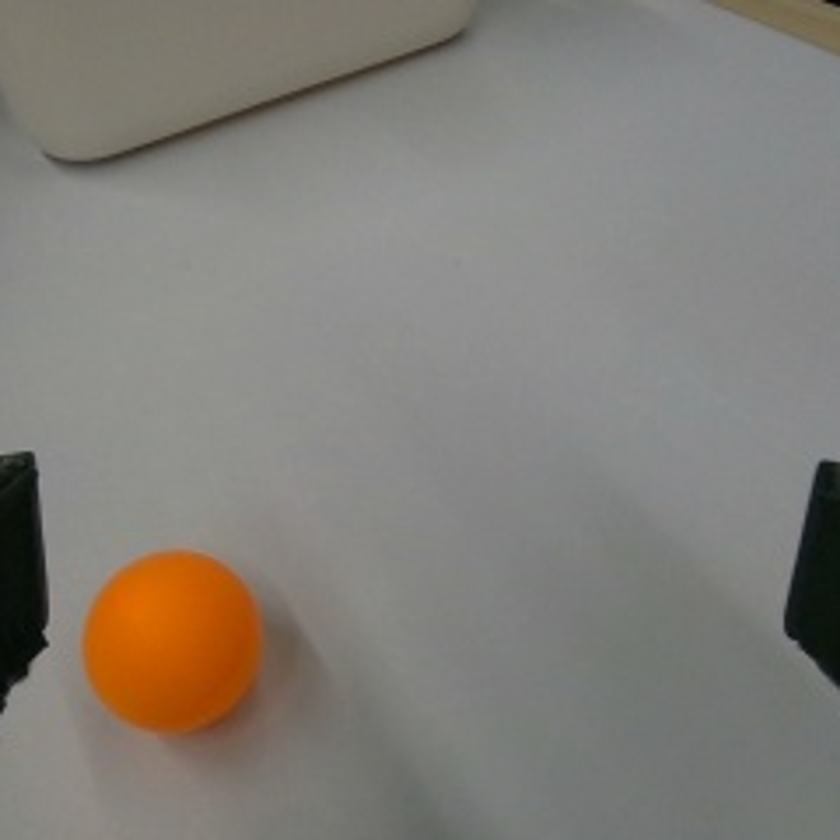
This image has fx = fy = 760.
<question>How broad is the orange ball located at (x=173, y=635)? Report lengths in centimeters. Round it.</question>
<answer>approx. 4 centimeters</answer>
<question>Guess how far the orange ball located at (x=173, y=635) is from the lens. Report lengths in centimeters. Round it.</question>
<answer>approx. 16 centimeters</answer>
